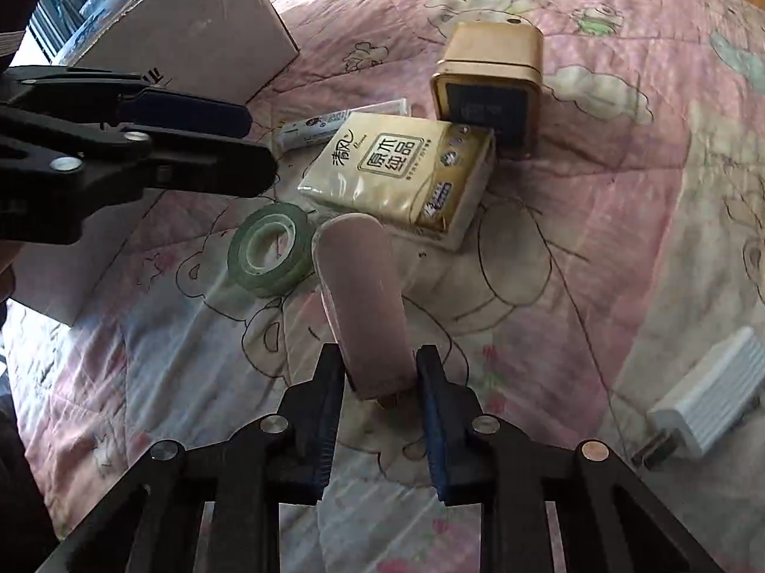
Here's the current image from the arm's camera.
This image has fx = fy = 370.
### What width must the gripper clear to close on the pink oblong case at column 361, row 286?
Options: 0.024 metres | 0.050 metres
0.024 metres

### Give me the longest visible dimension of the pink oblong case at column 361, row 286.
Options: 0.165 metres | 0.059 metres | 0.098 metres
0.059 metres

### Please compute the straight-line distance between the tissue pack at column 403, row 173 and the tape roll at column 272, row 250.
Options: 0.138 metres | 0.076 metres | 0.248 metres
0.076 metres

